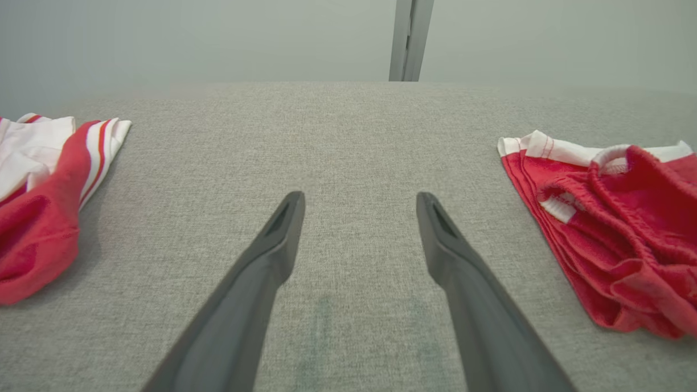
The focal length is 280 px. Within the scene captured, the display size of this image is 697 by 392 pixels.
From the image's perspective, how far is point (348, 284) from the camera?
15.4 centimetres

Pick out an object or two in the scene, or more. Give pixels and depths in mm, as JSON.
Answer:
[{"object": "garment", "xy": [614, 234], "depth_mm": 145}]

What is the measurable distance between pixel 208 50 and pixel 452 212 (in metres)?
0.61

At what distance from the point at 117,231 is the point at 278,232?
154 mm

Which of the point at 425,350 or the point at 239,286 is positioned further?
the point at 425,350

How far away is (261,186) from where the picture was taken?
20.2 cm

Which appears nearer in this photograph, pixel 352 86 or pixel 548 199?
pixel 548 199

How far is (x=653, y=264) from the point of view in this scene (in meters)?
0.12

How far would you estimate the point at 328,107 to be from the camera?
292 mm

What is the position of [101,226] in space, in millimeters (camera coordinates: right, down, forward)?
(-159, 20, 177)

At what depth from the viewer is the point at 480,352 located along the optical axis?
0.06 m

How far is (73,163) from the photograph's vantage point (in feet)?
0.57

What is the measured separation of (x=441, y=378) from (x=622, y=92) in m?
0.49

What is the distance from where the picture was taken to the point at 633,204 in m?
0.15

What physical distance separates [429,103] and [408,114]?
4.0 cm

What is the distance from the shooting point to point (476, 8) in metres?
0.56

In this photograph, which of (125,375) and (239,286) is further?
(125,375)

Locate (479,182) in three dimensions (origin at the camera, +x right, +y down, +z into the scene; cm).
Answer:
(9.9, -1.0, 20.9)
